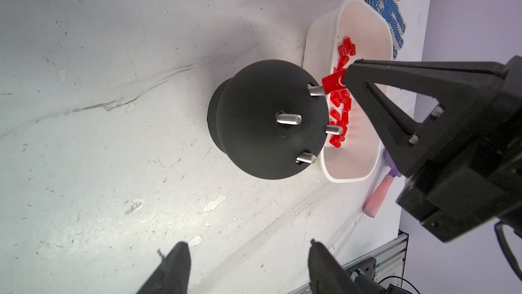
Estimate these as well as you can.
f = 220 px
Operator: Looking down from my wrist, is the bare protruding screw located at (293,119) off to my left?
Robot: no
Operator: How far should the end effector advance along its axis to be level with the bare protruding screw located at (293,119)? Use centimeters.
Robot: Something like 9 centimeters.
